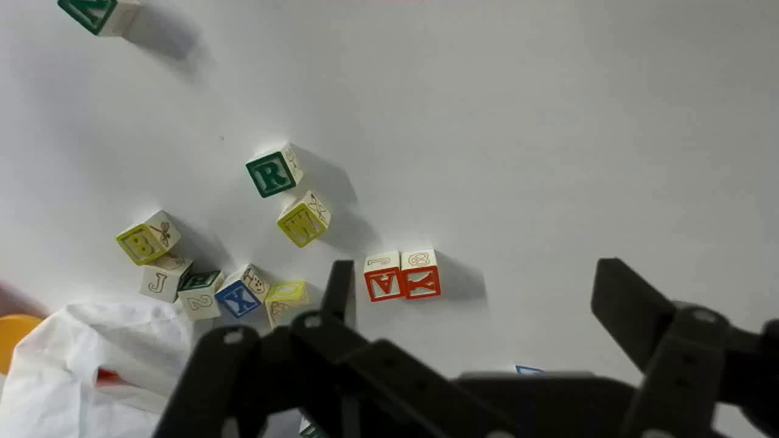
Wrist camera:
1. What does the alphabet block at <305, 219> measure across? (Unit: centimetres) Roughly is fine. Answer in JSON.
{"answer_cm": 4}
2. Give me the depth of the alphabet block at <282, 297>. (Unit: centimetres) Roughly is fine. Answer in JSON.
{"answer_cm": 40}
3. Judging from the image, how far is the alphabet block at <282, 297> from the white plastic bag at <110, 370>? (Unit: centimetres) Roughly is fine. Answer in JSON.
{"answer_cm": 14}
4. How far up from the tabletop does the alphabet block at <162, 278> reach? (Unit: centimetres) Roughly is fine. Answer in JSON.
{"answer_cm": 3}
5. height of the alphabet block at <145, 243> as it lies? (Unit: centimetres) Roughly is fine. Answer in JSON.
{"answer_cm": 3}
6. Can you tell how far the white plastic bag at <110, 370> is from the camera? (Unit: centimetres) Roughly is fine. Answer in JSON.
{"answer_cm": 36}
